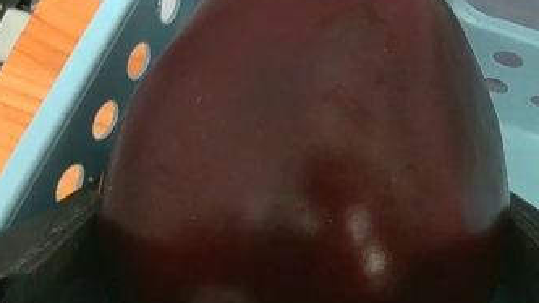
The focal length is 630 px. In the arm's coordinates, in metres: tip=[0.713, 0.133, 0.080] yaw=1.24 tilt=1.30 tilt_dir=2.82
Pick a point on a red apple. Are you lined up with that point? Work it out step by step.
Red apple: at (303, 192)
Spot straight below the gripper: (312, 191)
Offset right in the image ~ 0.002 m
Offset up in the image ~ -0.018 m
Image right, in the arm's axes = (cos(yaw), sin(yaw)) = (cos(1.24), sin(1.24)) = (0.325, 0.946)
Image up, in the arm's axes = (-sin(yaw), cos(yaw)) = (-0.946, 0.325)
Move = offset right * image right + offset up * image up = 0.002 * (0.325, 0.946) + (-0.018) * (-0.946, 0.325) = (0.018, -0.004) m
Goal = tip + move = (0.713, 0.133) + (0.018, -0.004) = (0.731, 0.129) m
Distance to move = sqrt(0.018**2 + (-0.004)**2) = 0.018 m
Lined up (within 0.02 m)? 0.018 < 0.02, so yes
